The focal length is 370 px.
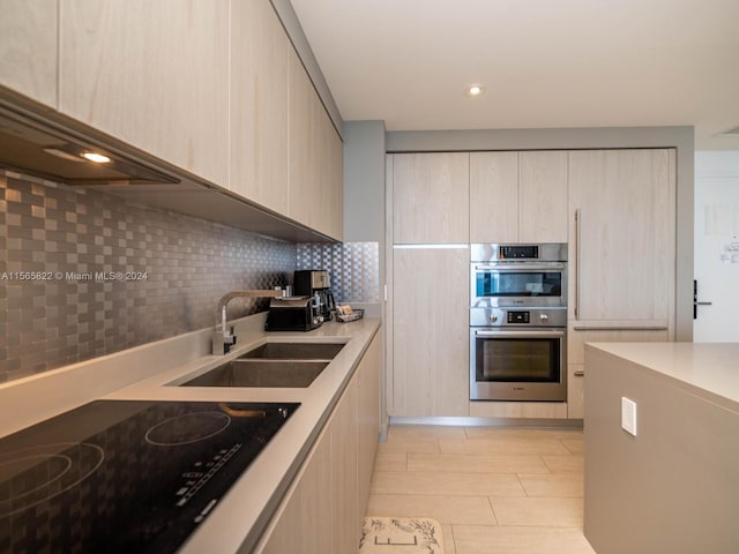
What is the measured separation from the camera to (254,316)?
211cm

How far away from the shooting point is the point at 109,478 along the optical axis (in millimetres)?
620

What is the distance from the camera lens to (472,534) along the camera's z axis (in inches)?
73.3

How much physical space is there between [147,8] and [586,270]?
10.6ft

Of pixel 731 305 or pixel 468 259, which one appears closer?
pixel 468 259

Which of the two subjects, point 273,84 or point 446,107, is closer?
point 273,84

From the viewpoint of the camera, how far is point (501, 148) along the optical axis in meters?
3.07

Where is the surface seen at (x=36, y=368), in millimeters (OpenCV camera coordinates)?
(-789, 217, 888)

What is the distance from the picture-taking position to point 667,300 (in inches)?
119

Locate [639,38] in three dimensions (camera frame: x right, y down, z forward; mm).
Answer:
(1355, -1198, 1884)

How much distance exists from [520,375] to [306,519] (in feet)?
8.77

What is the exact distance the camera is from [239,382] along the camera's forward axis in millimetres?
1561

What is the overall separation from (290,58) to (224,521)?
5.52 ft

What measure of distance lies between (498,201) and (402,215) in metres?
0.79

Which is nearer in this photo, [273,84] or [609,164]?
[273,84]

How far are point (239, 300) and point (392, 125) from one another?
187cm

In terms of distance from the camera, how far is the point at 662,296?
302 centimetres

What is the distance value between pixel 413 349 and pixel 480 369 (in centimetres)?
57

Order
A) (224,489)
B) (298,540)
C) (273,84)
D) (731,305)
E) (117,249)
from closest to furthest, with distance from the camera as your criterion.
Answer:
1. (224,489)
2. (298,540)
3. (117,249)
4. (273,84)
5. (731,305)

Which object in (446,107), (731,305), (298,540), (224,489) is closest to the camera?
(224,489)

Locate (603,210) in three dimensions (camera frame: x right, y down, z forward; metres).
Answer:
(1.89, -0.54, 3.04)

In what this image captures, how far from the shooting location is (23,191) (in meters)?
0.86

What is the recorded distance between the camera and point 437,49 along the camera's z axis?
198 cm
